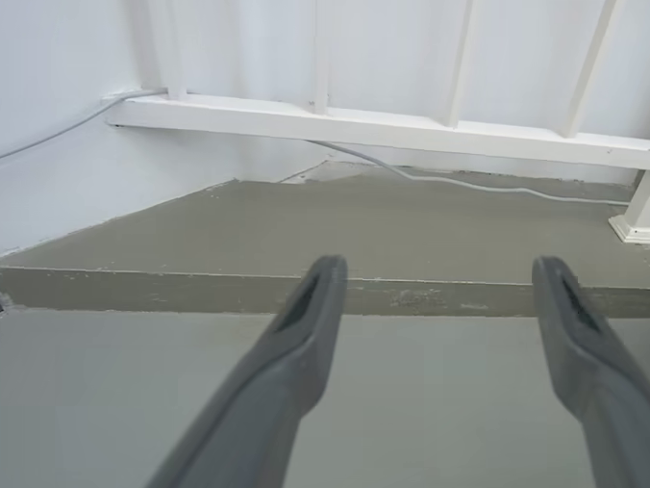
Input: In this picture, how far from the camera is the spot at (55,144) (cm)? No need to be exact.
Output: About 66 cm.
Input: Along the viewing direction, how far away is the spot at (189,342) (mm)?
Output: About 689 mm.
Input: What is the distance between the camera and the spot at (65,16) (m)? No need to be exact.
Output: About 0.59 m.
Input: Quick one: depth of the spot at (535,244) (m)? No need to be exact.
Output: About 0.75 m.
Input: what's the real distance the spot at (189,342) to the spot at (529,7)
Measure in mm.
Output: About 780 mm.
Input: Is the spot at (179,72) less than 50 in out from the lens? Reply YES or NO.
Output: YES.
